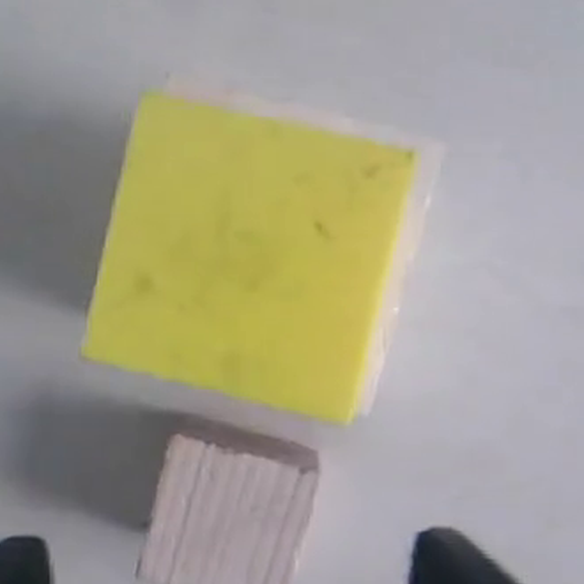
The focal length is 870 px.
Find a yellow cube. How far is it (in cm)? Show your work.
Pixel: (248, 261)
Edges: (110, 223), (389, 288)
Span in pixels = √((389 - 110)² + (288 - 223)²) = 286 px
Real span ≈ 6.0 cm
Depth = focal length × real span / span in pixels = 870 × 6.0 / 286 = 18.3 cm
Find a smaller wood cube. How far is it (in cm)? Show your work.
Pixel: (236, 491)
Edges: (156, 497), (303, 536)
Span in pixels = √((303 - 156)² + (536 - 497)²) = 152 px
Real span ≈ 4.8 cm
Depth = focal length × real span / span in pixels = 870 × 4.8 / 152 = 27.5 cm
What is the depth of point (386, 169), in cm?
17.9
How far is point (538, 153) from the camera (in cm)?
30.7
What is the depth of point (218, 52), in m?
0.316
